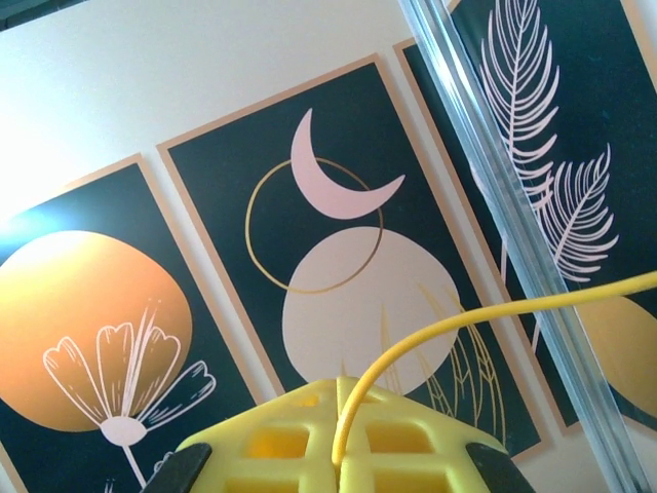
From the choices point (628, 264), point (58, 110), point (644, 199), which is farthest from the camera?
point (58, 110)

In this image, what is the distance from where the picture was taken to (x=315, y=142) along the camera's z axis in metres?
0.56

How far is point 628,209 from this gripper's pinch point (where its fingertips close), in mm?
448

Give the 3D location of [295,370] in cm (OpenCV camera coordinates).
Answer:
(-4.6, 16.5, 56.2)

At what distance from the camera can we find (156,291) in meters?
0.54

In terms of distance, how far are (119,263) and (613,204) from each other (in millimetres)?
589

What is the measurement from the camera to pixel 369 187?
56.8cm

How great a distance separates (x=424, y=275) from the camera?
0.58 meters

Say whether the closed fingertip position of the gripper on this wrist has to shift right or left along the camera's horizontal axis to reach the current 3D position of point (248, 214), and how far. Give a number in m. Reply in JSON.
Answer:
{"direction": "left", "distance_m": 0.109}

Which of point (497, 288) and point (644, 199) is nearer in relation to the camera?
point (644, 199)

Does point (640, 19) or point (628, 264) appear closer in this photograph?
point (640, 19)

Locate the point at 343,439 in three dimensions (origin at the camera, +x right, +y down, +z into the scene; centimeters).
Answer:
(0.2, 3.0, 6.4)

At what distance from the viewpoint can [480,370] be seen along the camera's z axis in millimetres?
592

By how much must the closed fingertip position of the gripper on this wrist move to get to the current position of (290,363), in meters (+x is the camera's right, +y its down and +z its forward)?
(-0.055, 0.121, 0.468)

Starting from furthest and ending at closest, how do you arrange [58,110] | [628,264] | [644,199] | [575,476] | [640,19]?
[575,476] → [58,110] → [628,264] → [644,199] → [640,19]

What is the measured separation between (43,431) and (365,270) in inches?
18.68

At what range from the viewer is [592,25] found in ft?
1.18

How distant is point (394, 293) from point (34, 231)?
483mm

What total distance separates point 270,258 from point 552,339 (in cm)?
43.0

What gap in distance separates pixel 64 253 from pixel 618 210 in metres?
0.66

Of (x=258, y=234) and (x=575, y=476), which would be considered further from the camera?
(x=575, y=476)

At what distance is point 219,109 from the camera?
540 millimetres

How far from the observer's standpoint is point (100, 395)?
0.53 m

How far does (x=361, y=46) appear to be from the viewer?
56.1cm

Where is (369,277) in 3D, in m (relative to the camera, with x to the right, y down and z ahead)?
(0.057, 0.038, 0.571)

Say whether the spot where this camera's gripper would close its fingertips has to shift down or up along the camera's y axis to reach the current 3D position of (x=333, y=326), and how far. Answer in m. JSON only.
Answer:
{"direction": "down", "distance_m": 0.071}

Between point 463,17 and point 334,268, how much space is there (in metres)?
0.37
